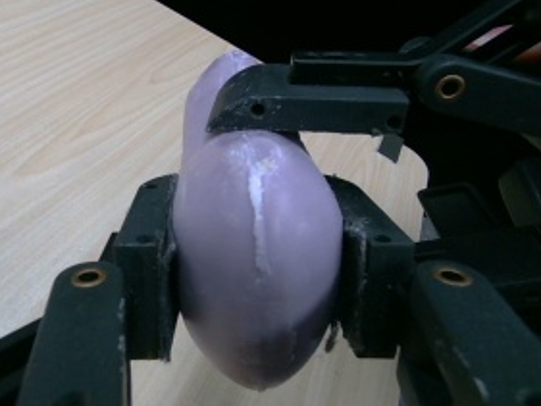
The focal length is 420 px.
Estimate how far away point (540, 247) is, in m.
0.11
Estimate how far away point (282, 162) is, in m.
0.07
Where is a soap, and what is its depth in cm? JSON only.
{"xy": [258, 266], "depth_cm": 6.8}
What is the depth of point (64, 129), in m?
0.30
